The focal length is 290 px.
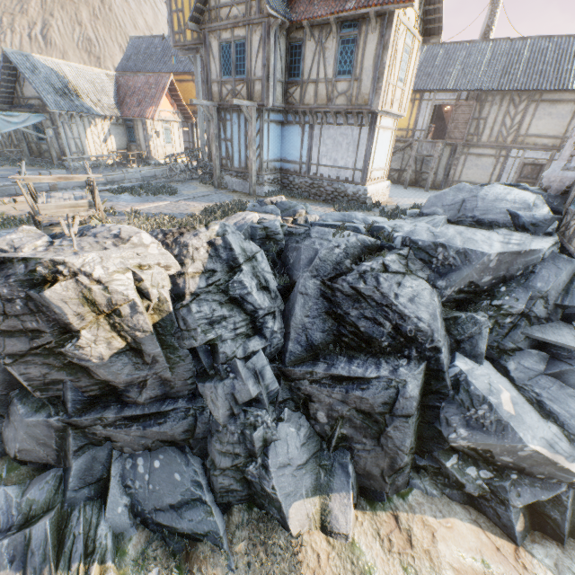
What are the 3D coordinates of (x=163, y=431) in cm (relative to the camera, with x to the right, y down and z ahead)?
(-358, 415, 827)

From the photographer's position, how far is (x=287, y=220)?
10703 millimetres

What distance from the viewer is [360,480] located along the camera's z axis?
9.54 metres

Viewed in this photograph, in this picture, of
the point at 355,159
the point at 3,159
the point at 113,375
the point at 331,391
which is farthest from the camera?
the point at 3,159

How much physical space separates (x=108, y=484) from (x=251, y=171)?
44.3 ft

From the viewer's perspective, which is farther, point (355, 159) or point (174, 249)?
point (355, 159)

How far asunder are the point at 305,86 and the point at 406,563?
58.1ft

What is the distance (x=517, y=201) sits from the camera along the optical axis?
36.8ft

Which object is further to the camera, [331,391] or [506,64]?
[506,64]

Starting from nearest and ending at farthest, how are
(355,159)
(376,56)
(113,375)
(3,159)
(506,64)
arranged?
1. (113,375)
2. (376,56)
3. (355,159)
4. (506,64)
5. (3,159)

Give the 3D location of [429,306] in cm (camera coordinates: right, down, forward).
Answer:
(444, 61, 902)

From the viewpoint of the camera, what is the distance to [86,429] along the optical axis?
827 centimetres

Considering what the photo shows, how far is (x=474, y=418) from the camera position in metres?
9.09

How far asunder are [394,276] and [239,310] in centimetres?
488

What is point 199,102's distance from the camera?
1362 cm

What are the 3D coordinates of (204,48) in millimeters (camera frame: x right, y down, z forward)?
(-3975, -11451, 13750)

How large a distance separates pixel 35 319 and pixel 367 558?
11.0 metres

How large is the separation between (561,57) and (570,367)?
701 inches

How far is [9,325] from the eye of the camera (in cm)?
695

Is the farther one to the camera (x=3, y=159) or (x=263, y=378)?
(x=3, y=159)

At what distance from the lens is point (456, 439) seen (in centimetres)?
933

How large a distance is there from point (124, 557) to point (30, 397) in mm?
5064

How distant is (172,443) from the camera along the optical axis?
28.5 ft
